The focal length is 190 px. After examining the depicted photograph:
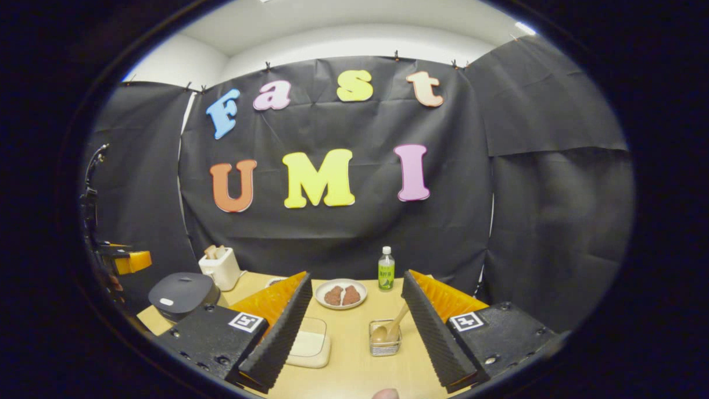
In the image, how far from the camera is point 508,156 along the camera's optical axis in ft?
2.179

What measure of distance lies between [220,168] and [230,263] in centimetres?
58.8

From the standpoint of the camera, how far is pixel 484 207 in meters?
0.825

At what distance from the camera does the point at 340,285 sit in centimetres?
69.8

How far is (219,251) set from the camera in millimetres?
641

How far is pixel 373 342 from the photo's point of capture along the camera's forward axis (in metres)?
0.319

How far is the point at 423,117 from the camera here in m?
0.859

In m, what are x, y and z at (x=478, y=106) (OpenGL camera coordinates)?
(0.746, 0.640, -0.799)

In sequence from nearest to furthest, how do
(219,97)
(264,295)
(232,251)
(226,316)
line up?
(226,316), (264,295), (232,251), (219,97)

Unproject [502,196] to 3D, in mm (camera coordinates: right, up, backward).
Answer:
(754, 23, -727)

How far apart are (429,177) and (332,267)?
28.29 inches

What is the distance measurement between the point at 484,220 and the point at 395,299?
680 mm

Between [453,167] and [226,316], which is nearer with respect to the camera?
[226,316]

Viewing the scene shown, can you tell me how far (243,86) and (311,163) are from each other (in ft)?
2.565

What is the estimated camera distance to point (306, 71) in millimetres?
842

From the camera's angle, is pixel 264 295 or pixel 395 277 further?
pixel 395 277

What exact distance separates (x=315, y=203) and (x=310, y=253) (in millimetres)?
295

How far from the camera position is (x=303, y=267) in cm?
90.4

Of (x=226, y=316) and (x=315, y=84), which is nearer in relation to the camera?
(x=226, y=316)

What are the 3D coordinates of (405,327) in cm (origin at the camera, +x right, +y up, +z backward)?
(15.5, -44.0, -42.4)

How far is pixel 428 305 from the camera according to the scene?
8.4 cm

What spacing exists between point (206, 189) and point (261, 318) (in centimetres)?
113.4

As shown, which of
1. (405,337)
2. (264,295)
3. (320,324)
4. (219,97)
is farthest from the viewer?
(219,97)
